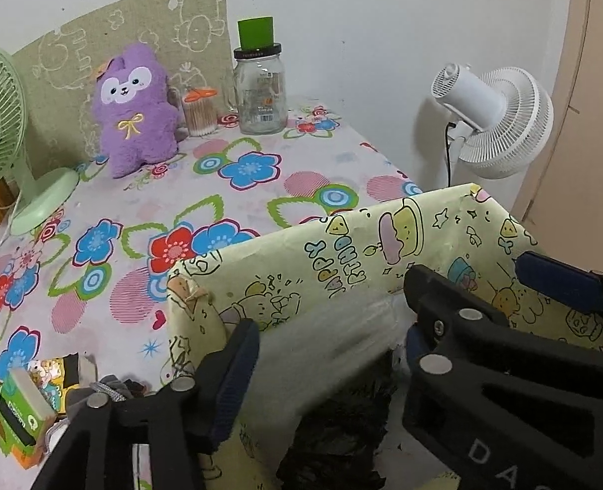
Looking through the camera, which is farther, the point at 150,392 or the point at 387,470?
the point at 150,392

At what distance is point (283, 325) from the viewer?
0.607 ft

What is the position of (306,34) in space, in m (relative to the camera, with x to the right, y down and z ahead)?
(0.000, -0.407, 0.492)

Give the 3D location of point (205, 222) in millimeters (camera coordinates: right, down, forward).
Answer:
(-104, -25, 321)

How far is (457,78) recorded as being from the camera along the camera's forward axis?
0.479m

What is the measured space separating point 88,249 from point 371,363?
0.337 metres

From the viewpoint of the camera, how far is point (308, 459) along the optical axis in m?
0.126

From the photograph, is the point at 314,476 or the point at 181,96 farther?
the point at 181,96

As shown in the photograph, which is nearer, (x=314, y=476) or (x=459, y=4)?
(x=314, y=476)

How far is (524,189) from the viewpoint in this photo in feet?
3.245

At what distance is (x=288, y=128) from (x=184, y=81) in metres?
0.231

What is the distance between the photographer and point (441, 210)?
17.6cm

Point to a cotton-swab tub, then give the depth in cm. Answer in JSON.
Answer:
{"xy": [200, 112], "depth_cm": 46.0}

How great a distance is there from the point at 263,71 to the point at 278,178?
178 millimetres

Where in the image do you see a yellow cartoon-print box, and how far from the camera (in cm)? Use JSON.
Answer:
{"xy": [357, 246], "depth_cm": 17.1}

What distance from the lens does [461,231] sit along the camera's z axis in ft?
0.630

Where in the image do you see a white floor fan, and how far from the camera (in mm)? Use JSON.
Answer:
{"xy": [502, 122], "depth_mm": 513}

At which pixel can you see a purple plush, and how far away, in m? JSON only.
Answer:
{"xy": [135, 112], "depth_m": 0.383}

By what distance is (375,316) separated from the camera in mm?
184

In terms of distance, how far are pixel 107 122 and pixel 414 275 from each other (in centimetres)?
48.2

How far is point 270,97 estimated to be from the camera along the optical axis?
424 mm
